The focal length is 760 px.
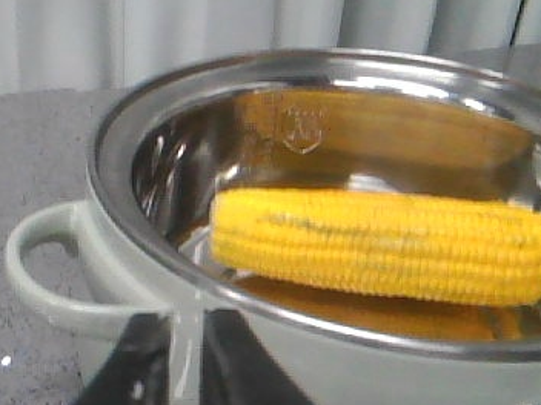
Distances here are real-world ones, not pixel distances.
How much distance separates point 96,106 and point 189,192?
0.29 meters

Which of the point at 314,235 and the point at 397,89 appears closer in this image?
the point at 314,235

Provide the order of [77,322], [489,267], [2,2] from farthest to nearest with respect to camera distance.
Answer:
[2,2]
[489,267]
[77,322]

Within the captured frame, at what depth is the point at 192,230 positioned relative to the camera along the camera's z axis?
0.39m

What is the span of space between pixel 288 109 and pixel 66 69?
1.093 feet

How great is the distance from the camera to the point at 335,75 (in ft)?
1.30

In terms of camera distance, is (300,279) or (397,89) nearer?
(300,279)

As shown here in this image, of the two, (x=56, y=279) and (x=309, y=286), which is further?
(x=56, y=279)

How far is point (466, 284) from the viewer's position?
1.101 ft

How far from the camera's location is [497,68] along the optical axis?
809 mm

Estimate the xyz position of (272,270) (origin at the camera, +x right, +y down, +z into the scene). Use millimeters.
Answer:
(1, 31, 352)

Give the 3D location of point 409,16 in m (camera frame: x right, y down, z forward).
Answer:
(0.142, -0.192, 0.800)

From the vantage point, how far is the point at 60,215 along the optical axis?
0.28 meters

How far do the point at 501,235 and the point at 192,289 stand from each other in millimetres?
159

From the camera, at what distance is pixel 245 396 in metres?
0.09

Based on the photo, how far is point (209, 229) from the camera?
39.1cm

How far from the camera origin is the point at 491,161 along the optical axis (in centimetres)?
39.4

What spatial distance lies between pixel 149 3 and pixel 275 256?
0.38 m

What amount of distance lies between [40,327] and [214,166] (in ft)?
0.42

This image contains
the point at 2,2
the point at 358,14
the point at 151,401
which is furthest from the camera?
the point at 358,14

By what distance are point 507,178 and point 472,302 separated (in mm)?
77

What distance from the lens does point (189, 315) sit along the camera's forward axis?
0.23 metres

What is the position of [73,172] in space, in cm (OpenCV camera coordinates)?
(-14.4, -2.2, 54.3)
